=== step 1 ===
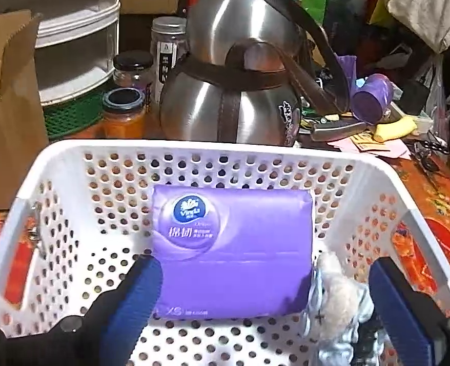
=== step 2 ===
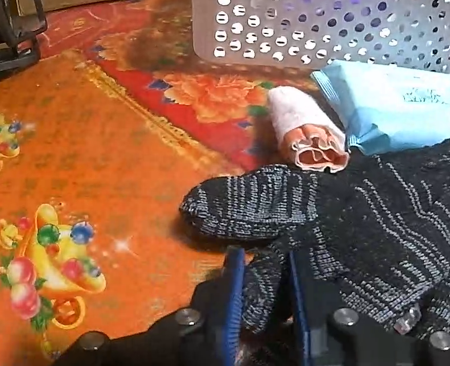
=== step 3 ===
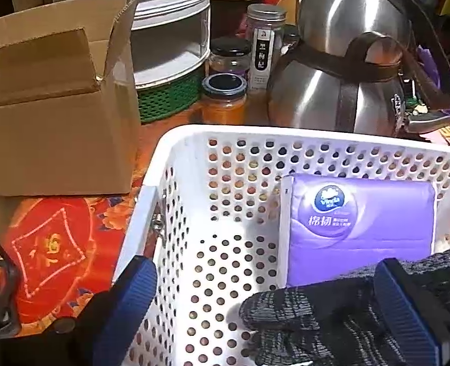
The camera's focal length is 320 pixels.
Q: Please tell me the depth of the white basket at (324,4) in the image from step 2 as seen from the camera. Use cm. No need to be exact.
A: 19cm.
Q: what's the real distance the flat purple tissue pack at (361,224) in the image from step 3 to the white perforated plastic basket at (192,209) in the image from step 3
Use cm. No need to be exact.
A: 15cm.
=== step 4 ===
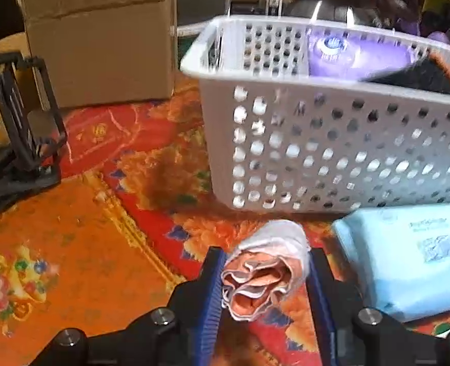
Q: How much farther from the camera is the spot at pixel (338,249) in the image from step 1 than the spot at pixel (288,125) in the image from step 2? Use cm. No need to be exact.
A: 16cm.
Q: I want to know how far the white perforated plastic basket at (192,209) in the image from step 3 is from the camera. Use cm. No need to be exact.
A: 29cm.
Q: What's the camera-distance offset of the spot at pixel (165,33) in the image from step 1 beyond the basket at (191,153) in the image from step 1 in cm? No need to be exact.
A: 16cm.
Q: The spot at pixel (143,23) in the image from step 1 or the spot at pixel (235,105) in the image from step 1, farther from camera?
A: The spot at pixel (143,23) in the image from step 1.
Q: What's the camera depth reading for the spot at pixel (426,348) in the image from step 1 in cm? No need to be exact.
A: 6cm.
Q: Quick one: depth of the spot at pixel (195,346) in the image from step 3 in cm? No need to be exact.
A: 23cm.
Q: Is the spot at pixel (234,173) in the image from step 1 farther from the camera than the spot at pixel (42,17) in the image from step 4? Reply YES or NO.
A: NO.
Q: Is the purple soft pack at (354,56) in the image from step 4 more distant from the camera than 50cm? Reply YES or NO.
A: NO.
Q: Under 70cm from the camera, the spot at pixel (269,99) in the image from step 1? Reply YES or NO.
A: YES.
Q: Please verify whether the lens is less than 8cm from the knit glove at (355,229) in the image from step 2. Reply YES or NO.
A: NO.
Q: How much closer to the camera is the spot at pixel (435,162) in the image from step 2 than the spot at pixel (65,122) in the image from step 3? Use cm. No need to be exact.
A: 13cm.
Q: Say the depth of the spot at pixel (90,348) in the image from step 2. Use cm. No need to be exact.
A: 7cm.
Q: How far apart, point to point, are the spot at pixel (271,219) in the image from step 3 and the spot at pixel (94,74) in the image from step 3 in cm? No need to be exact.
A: 21cm.
